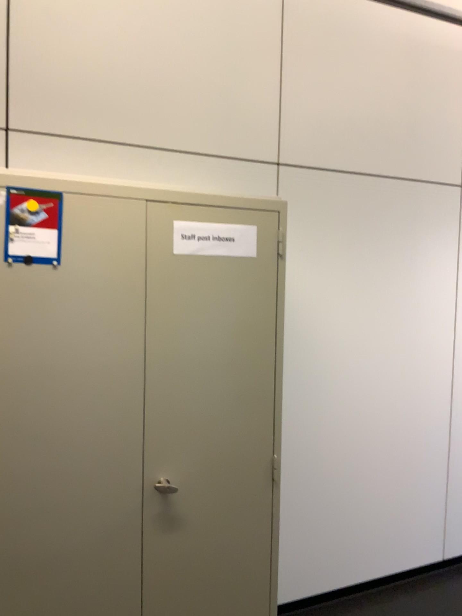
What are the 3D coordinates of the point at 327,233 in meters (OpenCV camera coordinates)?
(0.47, -0.33, 2.47)

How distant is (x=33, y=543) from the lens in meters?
1.51

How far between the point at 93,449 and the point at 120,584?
0.45m

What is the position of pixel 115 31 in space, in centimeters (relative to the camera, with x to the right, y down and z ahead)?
(-45, -105, 201)

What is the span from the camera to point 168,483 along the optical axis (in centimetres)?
167

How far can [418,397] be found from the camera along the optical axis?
9.10 ft

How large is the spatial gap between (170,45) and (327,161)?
34.2 inches

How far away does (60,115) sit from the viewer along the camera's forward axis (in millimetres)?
1953

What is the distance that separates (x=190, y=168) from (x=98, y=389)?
104 centimetres

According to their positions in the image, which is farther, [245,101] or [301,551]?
[301,551]

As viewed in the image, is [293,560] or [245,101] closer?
[245,101]

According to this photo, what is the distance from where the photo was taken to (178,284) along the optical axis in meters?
1.65

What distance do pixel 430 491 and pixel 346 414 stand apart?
2.48 feet

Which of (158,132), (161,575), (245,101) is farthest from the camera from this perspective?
(245,101)

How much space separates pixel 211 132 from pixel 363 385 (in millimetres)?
1432

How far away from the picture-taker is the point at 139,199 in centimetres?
159

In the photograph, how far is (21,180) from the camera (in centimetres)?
147

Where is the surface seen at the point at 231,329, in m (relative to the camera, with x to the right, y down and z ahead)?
(0.00, 0.10, 1.74)

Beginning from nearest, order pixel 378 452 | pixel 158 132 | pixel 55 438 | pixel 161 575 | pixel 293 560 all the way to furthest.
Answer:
pixel 55 438 < pixel 161 575 < pixel 158 132 < pixel 293 560 < pixel 378 452

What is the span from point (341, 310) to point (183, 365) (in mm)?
1124

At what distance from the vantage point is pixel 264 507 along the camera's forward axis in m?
1.83

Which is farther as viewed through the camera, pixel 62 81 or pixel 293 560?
pixel 293 560

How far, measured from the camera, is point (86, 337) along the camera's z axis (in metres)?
1.54
